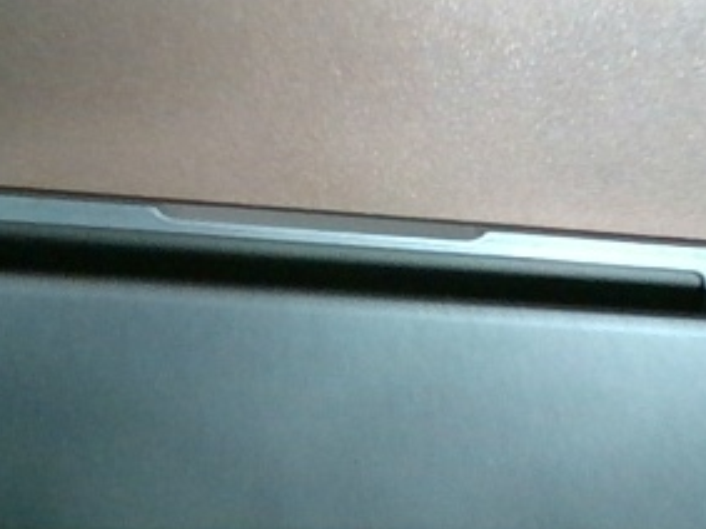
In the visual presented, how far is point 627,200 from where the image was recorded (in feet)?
0.55

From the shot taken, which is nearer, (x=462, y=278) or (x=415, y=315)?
(x=415, y=315)

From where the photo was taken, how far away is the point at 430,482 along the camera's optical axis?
0.489 ft

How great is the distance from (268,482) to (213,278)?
0.04m

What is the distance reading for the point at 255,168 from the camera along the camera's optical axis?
16.2 centimetres

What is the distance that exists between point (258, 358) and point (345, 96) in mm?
47

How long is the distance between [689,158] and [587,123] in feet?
0.07

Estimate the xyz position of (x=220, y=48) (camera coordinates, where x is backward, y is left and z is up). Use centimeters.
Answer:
(-15.6, 2.1, 3.5)

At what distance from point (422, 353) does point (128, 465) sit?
4.7cm

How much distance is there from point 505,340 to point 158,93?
2.68 inches

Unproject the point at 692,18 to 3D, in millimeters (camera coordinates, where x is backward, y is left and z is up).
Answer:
(-161, -57, 41)

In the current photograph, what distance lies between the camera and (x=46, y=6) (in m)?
0.15

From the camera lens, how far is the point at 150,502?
146 mm

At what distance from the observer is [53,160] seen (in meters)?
0.16

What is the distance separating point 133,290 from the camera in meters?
0.14

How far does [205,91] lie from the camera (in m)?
0.16

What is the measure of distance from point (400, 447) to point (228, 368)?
29 millimetres

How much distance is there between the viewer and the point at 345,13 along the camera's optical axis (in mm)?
156

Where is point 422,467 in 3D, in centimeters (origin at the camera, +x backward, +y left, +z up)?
(-14.8, -1.1, -3.1)

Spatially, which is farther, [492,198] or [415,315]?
[492,198]
